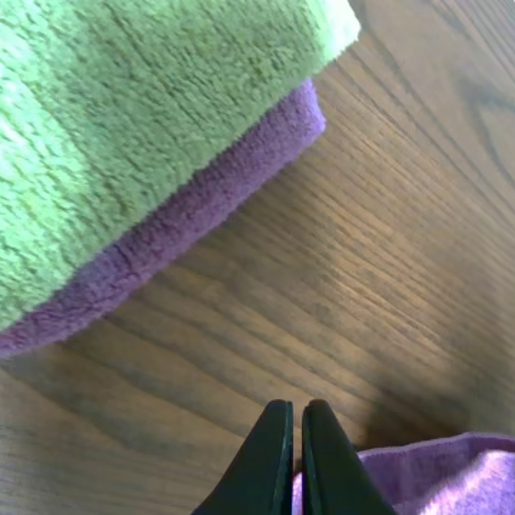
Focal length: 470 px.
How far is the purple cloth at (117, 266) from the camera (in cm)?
15.7
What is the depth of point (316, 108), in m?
0.186
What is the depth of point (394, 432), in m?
0.243
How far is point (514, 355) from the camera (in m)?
0.308
